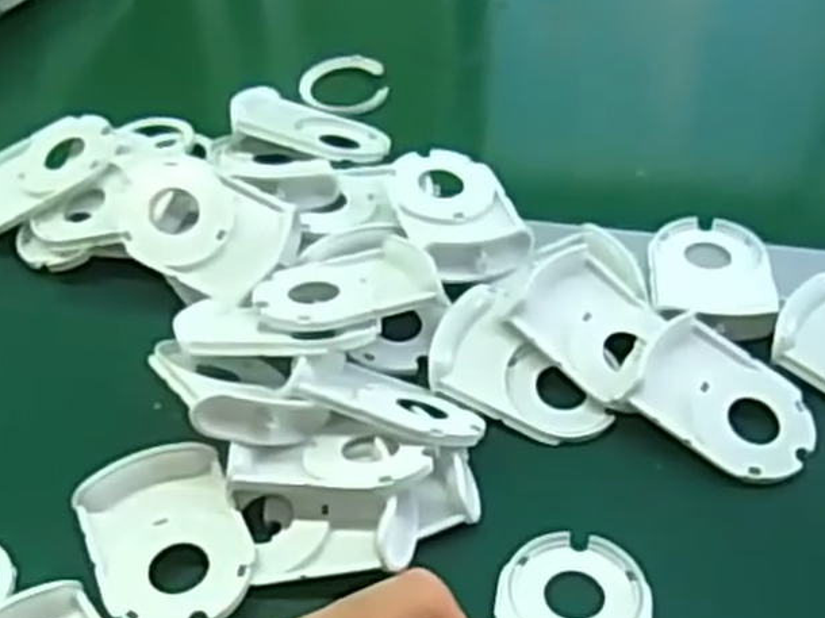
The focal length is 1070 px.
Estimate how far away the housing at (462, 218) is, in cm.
52.8
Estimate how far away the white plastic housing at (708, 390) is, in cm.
45.4
